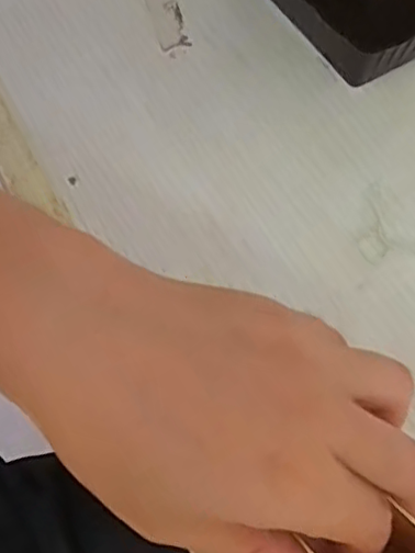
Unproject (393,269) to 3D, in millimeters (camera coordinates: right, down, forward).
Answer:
(77, -3, 266)

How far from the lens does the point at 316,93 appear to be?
30.8cm

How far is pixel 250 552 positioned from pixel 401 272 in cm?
13.0

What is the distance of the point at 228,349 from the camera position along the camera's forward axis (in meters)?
0.175

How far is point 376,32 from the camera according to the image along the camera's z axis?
278mm

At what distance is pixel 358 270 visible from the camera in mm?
267

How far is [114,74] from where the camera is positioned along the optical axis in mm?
306

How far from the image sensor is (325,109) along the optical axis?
0.999 ft

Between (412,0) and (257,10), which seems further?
(257,10)

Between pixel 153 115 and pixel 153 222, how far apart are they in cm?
5.8

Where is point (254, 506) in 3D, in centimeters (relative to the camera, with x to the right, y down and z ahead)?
(1.2, 5.9, 16.8)

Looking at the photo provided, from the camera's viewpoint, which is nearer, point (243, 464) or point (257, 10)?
point (243, 464)

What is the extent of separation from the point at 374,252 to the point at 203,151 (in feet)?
0.298

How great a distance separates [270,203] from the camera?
28.3 centimetres

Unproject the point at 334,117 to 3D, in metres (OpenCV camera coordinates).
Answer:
(0.061, -0.076, 0.302)

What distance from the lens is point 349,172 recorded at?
0.290m

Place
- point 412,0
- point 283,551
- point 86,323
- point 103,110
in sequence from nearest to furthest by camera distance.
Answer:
point 86,323, point 283,551, point 412,0, point 103,110

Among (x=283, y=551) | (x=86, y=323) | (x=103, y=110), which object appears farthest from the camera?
(x=103, y=110)

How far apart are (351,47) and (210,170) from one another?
0.088 m

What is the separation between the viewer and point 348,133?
29.9 centimetres

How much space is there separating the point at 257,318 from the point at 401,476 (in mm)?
59

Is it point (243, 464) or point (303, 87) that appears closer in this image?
point (243, 464)

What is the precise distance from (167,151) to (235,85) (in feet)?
0.170
